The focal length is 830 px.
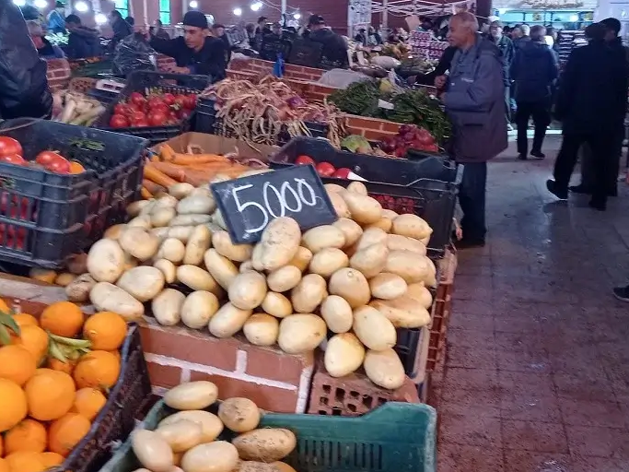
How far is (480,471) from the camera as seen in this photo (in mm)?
3238

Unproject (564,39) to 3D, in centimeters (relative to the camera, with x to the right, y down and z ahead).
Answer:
(519, -407, 1692)

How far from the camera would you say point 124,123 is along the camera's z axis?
14.9 feet

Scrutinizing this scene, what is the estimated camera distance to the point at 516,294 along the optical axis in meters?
5.45

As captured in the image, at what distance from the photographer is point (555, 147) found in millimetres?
12365

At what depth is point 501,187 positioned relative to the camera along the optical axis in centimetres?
912

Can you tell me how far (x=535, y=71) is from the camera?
10509 millimetres

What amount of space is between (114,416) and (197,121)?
3.07 m

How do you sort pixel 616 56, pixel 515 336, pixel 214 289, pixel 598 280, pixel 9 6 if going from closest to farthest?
pixel 214 289 → pixel 9 6 → pixel 515 336 → pixel 598 280 → pixel 616 56

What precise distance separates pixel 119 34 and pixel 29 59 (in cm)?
1400

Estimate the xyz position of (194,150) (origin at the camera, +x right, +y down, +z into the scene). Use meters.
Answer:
(-0.62, -0.44, 4.28)

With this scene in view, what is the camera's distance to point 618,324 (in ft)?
16.0

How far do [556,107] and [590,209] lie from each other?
3.47 feet

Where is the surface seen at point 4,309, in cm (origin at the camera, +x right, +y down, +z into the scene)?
(-76, 18, 206)

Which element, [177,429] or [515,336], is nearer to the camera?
[177,429]

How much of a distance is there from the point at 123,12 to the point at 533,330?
21.9m

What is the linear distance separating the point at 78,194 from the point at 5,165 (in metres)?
0.21

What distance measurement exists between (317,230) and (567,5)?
16949mm

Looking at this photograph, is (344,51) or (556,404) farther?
(344,51)

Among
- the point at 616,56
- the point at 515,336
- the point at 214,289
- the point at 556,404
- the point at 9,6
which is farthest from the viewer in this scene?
the point at 616,56

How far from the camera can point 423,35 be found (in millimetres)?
14968

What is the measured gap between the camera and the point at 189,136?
4.32 m

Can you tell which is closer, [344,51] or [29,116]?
[29,116]
